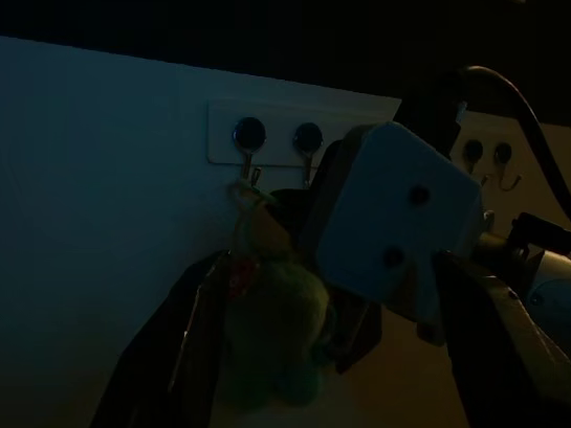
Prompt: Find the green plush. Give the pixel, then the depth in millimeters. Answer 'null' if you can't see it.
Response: (276, 329), 235 mm

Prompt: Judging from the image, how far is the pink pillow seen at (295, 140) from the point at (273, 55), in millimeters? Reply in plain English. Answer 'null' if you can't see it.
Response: null

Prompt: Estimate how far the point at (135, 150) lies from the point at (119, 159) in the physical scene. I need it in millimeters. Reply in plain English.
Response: About 10 mm.

